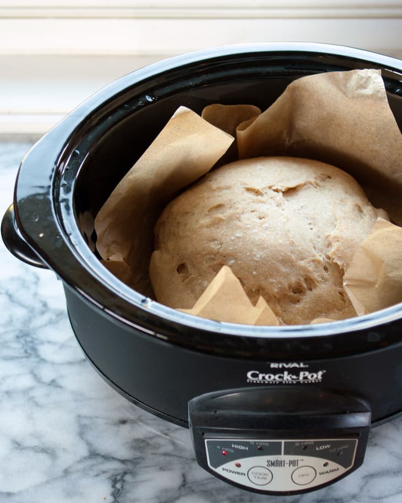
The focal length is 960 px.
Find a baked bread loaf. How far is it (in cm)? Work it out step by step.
Location: (265, 236)
Opposite edges: (156, 246), (386, 216)
Apparent size = sqrt((386 - 156)^2 + (246 - 216)^2) = 232 px
Real size: about 17.7 cm
Distance from the camera = focal length * real size / apparent size = 960 * 17.7 / 232 = 73.2 cm
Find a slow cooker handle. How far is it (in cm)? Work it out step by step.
Location: (279, 437)
Opposite edges: (191, 434), (367, 439)
Apparent size = sqrt((367 - 191)^2 + (439 - 434)^2) = 176 px
Real size: about 11.5 cm
Distance from the camera = focal length * real size / apparent size = 960 * 11.5 / 176 = 62.7 cm
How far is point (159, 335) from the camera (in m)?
0.591
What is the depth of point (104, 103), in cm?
73.8
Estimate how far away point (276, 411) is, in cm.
62.2
